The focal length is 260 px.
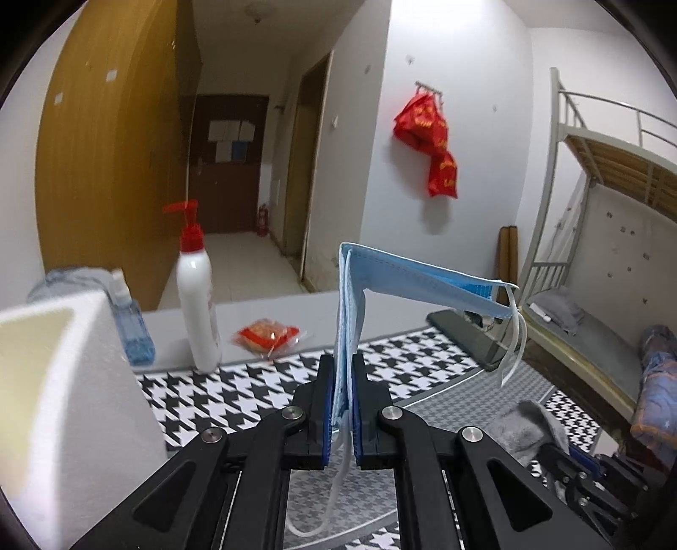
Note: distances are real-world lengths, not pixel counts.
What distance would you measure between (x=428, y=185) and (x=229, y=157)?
2901 millimetres

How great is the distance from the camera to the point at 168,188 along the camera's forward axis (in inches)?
75.68

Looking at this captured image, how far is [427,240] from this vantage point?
1.560m

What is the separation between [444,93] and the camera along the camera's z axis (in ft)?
3.665

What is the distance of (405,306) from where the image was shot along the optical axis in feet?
1.694

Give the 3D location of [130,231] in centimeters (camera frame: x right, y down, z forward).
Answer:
(-120.5, -36.3, 110.7)

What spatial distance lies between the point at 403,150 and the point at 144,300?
180.6cm

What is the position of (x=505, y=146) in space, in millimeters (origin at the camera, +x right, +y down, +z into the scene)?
(1292, -1159, 1490)

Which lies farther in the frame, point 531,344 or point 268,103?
point 268,103

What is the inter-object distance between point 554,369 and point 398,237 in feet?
5.013

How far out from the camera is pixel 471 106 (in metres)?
1.218

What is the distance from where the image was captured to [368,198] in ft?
4.174

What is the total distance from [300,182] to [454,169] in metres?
1.707

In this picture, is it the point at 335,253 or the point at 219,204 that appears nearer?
the point at 335,253

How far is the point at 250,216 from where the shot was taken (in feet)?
11.555

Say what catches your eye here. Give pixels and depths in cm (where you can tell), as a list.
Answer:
- white box [63,381]
- blue face mask [406,279]: 12.3 cm

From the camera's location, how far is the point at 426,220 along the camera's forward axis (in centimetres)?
148.9

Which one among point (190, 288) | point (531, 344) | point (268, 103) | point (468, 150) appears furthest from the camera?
point (268, 103)
